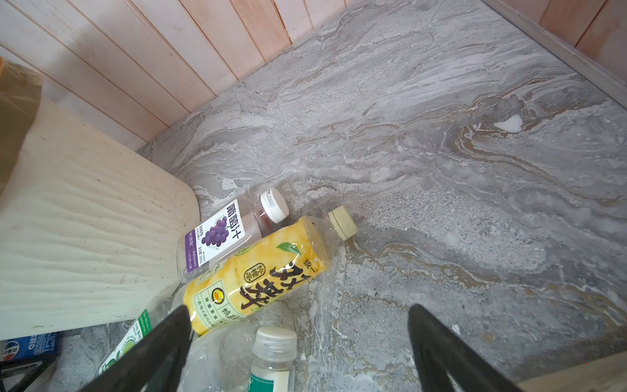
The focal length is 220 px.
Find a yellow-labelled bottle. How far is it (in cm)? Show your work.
Location: (258, 271)
Edge pixels: (252, 245), (281, 296)
Apparent size = √((281 − 252)² + (296 − 245)²) = 59 px
Real size ≈ 5.6 cm
Distance from the camera = focal length × real size ÷ apparent size = 220 × 5.6 ÷ 59 = 20.9 cm
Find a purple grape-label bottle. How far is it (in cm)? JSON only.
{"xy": [217, 234], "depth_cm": 27.8}
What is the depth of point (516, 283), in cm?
17.8
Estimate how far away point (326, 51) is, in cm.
37.2
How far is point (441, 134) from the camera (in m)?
0.244
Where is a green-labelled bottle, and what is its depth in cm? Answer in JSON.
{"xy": [273, 359], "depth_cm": 19.4}
